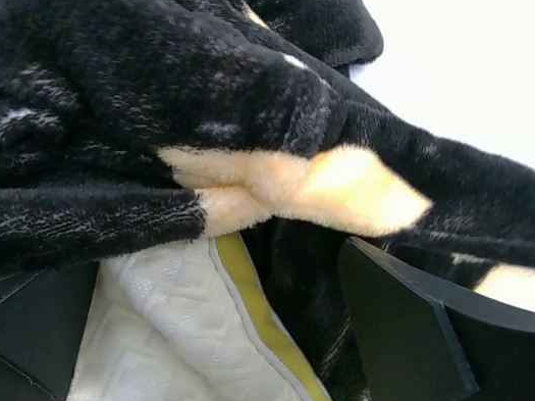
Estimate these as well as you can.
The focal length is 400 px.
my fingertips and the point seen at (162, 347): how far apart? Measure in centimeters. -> 4.0 centimeters
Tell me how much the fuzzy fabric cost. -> I can't tell its price from a photo.
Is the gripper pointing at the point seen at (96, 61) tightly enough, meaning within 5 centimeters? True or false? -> false
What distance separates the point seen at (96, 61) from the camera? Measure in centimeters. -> 10.0 centimeters
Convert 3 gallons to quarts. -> 3 gallons is 12 quarts.
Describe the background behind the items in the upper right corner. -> It is a plain, bright white area.
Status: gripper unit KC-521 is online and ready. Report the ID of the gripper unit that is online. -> KC-521
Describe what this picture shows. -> A close-up of plush black fabric with cream patches, bunched over a white quilted item with a yellow-green strip, with dark gripper parts at the lower edges.
